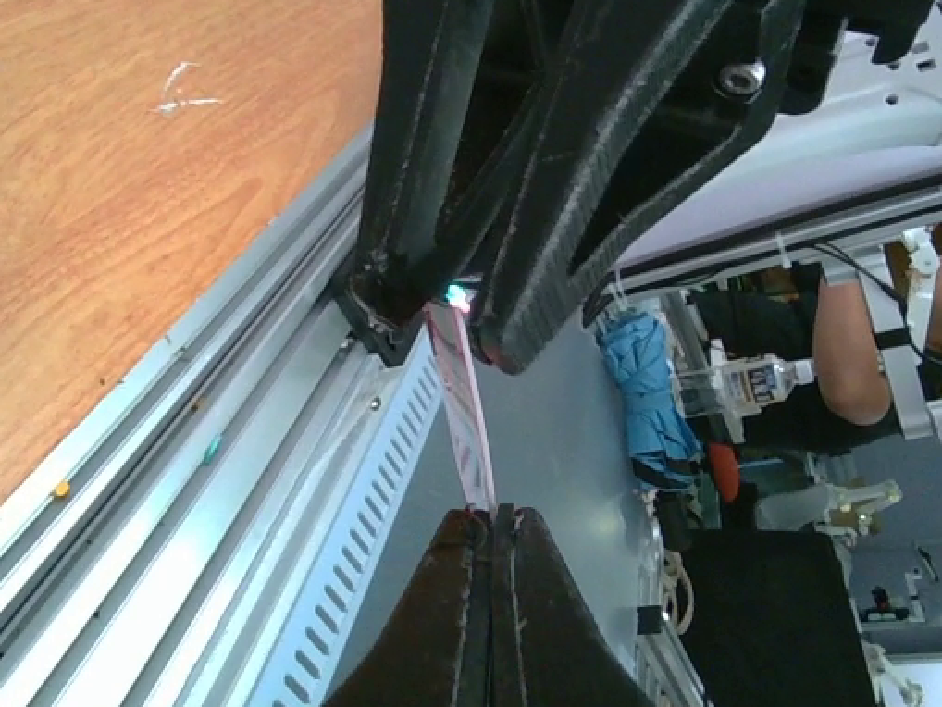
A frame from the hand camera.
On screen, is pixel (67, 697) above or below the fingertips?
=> below
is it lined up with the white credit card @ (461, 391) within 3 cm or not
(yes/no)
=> yes
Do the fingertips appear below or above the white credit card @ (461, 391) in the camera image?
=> below
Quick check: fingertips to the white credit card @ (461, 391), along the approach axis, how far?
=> 1.2 cm
